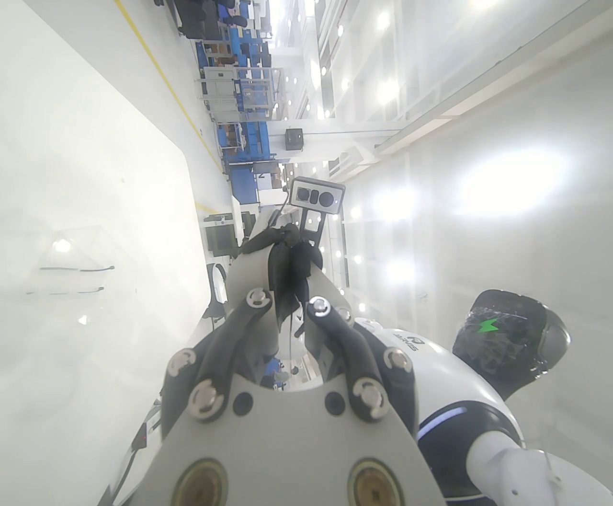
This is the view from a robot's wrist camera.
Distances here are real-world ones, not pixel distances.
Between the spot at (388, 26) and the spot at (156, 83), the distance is 4.28 m.
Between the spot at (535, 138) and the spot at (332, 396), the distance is 3.43 m.
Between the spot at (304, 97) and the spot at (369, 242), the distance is 4.54 m.
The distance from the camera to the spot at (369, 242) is 5.42 m.
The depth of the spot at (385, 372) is 0.08 m.
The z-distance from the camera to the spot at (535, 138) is 2.18 m.
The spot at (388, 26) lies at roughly 3.91 m from the camera.
